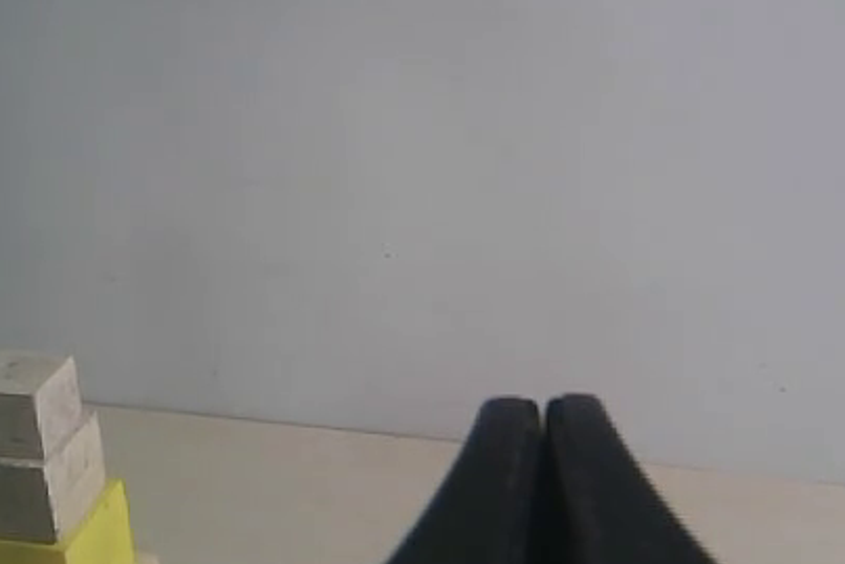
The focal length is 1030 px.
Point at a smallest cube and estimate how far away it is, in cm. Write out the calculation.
Position in the image: (22, 399)
Opposite edges: (20, 353), (20, 458)
Size in the image = 458 − 353 = 105 px
Physical size ≈ 5.3 cm
Distance from the camera = focal length × physical size / size in the image = 1030 × 5.3 / 105 = 52.0 cm
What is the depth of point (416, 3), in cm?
70.7
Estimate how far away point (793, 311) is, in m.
0.744
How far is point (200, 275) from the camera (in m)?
0.821
